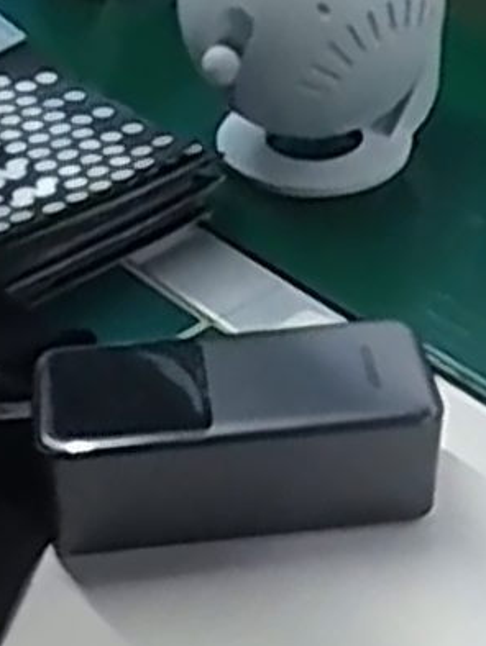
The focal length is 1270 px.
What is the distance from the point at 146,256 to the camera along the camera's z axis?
554mm

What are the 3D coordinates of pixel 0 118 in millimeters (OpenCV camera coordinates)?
(-109, -91, 582)

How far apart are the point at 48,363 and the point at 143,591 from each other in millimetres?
81

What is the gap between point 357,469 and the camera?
411 millimetres

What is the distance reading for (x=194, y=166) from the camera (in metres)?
0.55

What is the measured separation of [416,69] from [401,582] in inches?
10.52

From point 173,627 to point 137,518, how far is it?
39mm

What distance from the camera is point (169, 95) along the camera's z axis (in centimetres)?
78.5

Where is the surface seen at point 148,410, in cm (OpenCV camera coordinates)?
(-3.0, 2.8, 40.2)

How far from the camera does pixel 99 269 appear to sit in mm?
539

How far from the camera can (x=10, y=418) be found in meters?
0.42

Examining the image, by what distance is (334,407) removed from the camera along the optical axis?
0.40 meters

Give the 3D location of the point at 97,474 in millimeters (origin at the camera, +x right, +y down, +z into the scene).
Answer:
(-47, 49, 408)

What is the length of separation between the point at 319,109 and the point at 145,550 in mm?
220

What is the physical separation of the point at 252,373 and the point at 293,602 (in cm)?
7.6

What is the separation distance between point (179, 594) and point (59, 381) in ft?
0.26

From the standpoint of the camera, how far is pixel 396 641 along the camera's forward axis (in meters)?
0.39

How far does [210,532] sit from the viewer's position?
1.390ft
